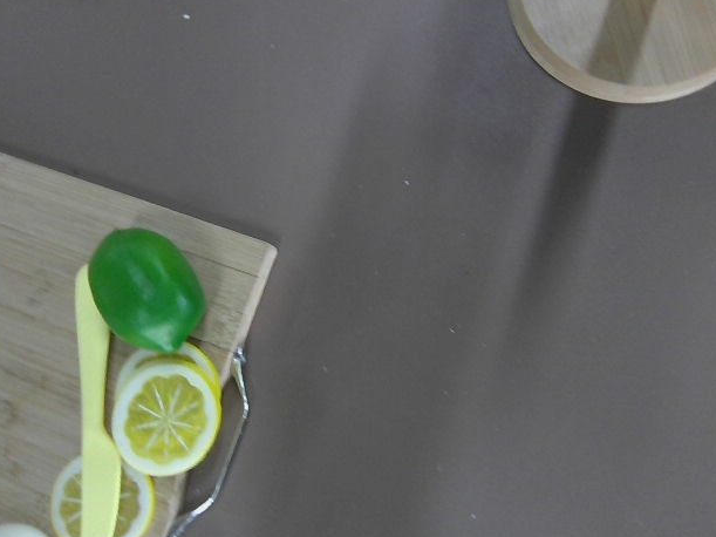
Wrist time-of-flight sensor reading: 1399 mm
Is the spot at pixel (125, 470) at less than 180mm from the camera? No
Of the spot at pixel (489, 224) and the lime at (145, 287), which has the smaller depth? The lime at (145, 287)
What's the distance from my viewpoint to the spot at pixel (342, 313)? 319mm
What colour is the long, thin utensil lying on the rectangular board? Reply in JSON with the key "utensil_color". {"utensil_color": "yellow"}
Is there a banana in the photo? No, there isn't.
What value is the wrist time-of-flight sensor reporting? 1399 mm
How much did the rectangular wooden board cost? I can't tell the board's price from a photo.
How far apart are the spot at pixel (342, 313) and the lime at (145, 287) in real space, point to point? 109mm
